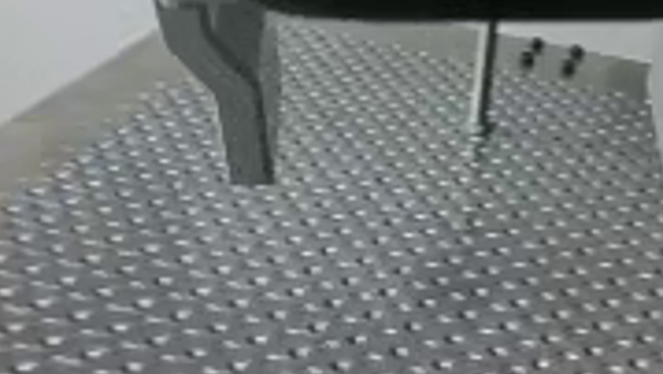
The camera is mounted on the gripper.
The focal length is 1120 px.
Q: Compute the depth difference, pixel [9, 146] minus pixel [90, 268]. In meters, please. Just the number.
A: 0.097
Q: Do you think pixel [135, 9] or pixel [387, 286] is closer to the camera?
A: pixel [387, 286]
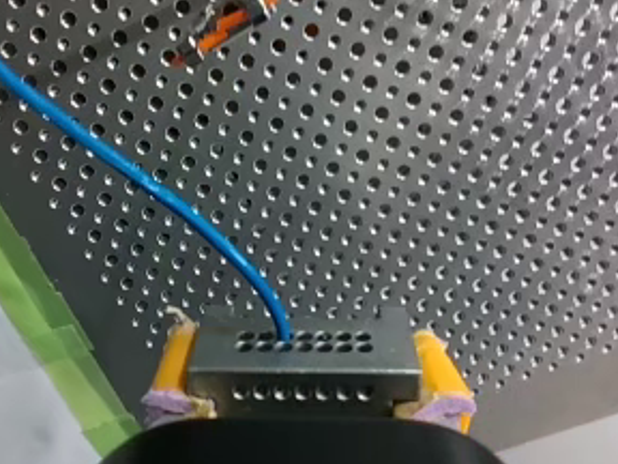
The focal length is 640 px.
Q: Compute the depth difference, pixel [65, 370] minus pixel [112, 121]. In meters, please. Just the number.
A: 0.084
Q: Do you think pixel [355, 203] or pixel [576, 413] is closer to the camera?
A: pixel [355, 203]
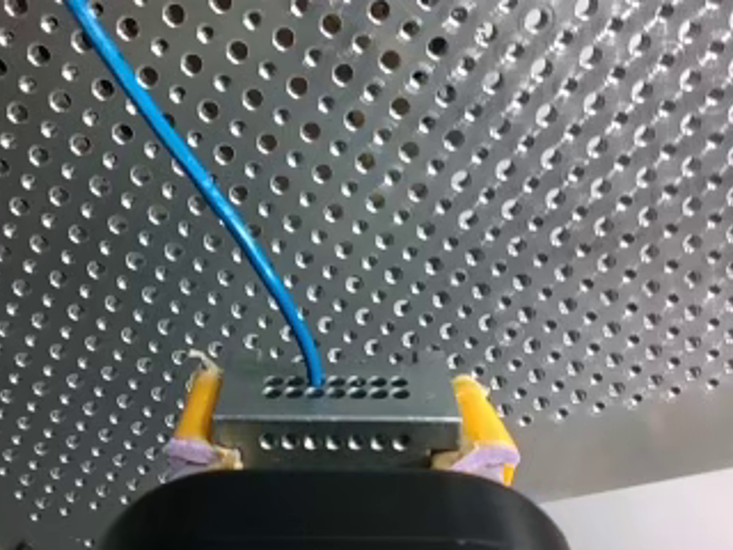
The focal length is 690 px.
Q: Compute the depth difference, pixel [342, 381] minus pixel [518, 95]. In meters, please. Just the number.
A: -0.183
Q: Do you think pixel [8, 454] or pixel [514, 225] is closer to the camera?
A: pixel [514, 225]
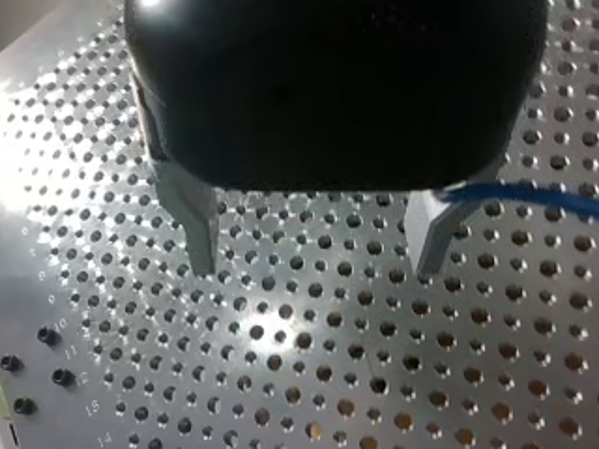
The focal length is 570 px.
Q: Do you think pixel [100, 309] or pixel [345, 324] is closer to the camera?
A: pixel [345, 324]
